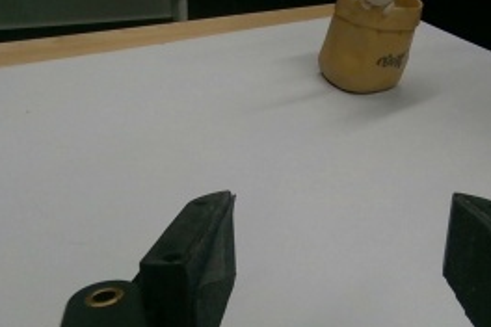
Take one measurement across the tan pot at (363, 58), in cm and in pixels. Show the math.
True size ≈ 7.4 cm
Edges: (351, 92), (379, 7)
Size in pixels = √((379 − 351)² + (92 − 7)²) = 89 px
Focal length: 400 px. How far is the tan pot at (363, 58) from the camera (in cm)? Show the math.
Distance from the camera = focal length × true size ÷ size in pixels = 400 × 7.4 ÷ 89 = 33.3 cm
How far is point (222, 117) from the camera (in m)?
0.312
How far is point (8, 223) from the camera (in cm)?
20.4
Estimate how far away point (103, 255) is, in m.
0.198
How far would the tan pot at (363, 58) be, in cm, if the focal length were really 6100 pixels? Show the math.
Distance from the camera = focal length × true size ÷ size in pixels = 6100 × 7.4 ÷ 89 = 507.2 cm
